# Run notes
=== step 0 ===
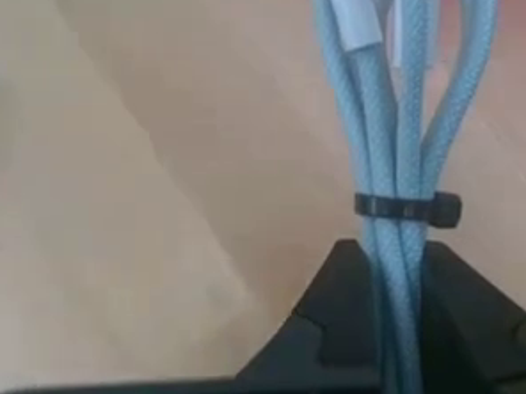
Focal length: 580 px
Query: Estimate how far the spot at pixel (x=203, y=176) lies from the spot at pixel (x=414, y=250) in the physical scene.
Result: 4.4in
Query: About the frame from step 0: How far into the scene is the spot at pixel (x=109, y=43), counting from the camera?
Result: 8.0in
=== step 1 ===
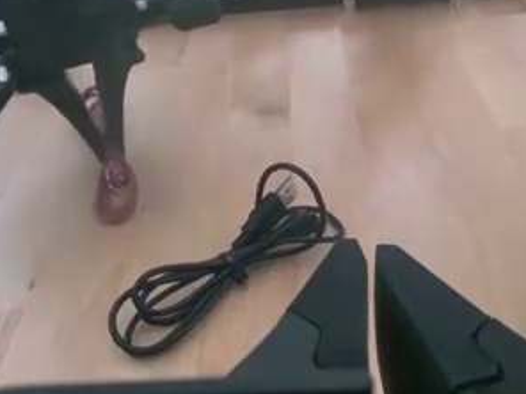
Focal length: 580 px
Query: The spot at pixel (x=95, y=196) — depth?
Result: 14.9in
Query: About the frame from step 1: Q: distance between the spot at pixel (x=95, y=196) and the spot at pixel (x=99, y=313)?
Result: 3.9in
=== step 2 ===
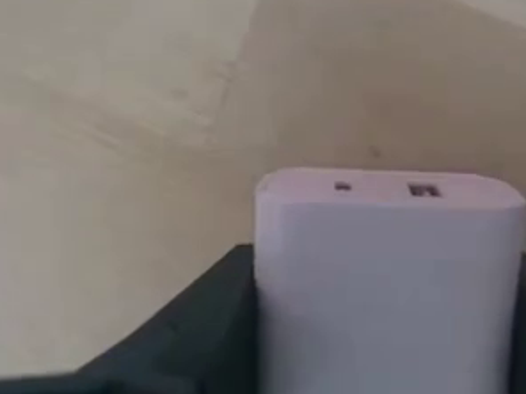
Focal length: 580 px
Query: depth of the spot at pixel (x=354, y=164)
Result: 4.3in
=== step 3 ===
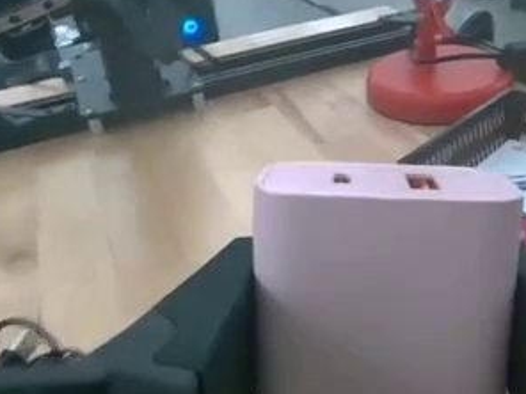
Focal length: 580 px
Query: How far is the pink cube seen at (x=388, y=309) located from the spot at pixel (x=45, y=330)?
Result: 12.7in
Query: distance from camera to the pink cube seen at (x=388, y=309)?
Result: 3.3in
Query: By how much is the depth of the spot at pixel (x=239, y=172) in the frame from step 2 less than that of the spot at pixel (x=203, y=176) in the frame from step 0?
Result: 3.1in
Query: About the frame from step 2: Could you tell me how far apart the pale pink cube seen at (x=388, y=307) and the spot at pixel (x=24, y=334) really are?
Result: 3.5in
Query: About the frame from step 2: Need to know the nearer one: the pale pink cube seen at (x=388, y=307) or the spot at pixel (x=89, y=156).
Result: the pale pink cube seen at (x=388, y=307)
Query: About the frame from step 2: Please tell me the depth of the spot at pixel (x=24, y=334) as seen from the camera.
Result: 5.3in
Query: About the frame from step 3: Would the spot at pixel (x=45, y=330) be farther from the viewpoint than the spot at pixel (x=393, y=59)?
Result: nope
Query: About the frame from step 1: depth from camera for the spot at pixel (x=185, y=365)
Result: 10.5in
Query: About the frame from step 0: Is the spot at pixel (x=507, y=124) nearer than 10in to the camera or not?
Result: yep
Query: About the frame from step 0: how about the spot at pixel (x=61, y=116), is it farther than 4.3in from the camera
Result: yep
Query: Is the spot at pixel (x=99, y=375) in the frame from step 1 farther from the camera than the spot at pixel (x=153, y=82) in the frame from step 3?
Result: nope
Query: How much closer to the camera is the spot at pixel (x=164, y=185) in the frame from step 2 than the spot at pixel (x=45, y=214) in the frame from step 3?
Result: 14.8in
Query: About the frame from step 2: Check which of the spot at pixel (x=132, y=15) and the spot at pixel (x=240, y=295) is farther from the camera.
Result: the spot at pixel (x=132, y=15)
